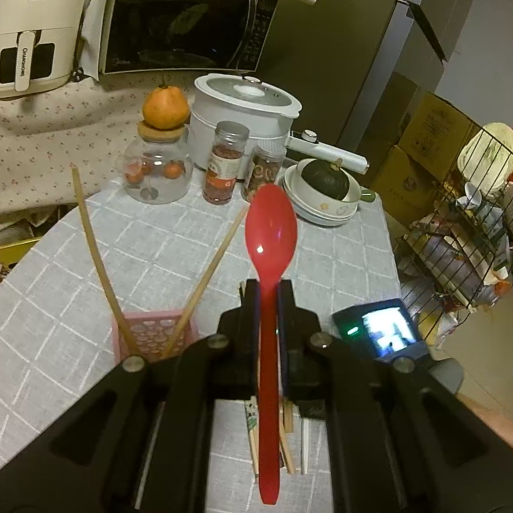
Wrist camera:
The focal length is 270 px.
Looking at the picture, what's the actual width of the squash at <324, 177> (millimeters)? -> around 92 millimeters
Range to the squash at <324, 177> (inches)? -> around 19.6 inches
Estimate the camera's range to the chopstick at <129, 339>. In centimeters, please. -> around 19.5 centimeters
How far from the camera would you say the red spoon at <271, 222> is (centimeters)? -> around 14.5 centimeters
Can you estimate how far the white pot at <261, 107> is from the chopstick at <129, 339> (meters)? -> around 0.417 meters
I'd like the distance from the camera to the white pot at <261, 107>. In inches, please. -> around 18.0 inches
